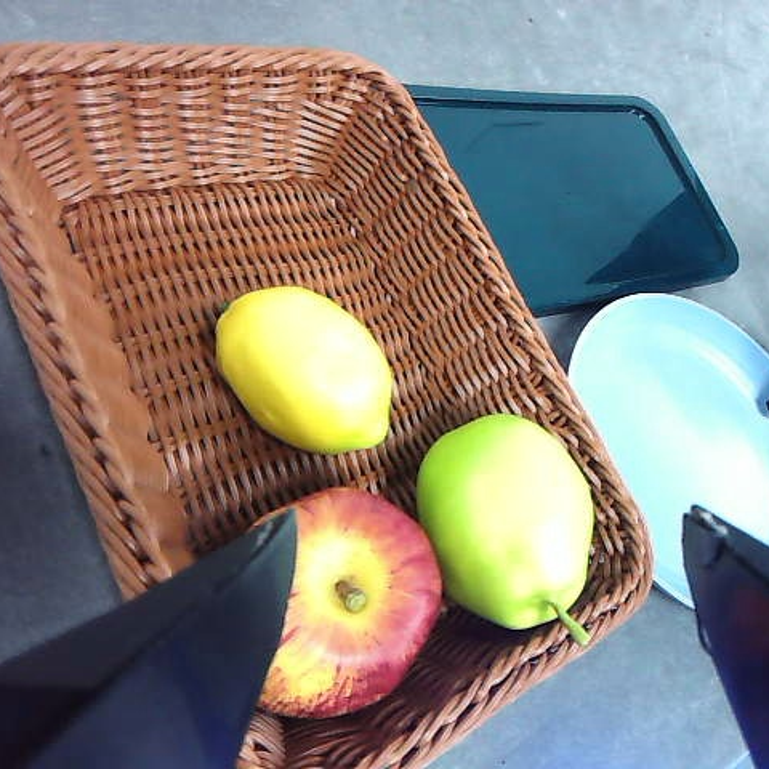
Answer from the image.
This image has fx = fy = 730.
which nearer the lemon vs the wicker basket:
the wicker basket
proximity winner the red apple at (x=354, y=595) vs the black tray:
the red apple
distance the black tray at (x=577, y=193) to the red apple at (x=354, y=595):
33.7 cm
